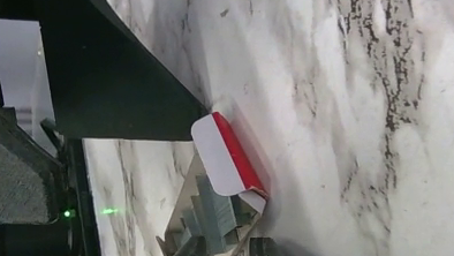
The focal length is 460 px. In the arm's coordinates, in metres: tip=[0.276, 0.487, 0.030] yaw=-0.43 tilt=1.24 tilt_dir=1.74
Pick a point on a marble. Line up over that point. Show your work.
Marble: pixel (405, 64)
Where the gripper would land: (262, 241)
Gap right in the picture ≈ 0.062 m
Gap up in the picture ≈ 0.045 m
Picture right, in the arm's axes = (cos(yaw), sin(yaw)) = (cos(-0.43), sin(-0.43)) = (0.909, -0.417)
Picture up, in the arm's axes = (-sin(yaw), cos(yaw)) = (0.417, 0.909)
Move = gap right · picture right + gap up · picture up = 0.062 · (0.909, -0.417) + 0.045 · (0.417, 0.909) = (0.075, 0.015) m
Target = tip + move = (0.276, 0.487) + (0.075, 0.015) = (0.351, 0.502) m
Length of the move = √(0.075² + 0.015²) = 0.076 m
Lined up already (within 0.02 m)? 0.076 ≥ 0.02, so no
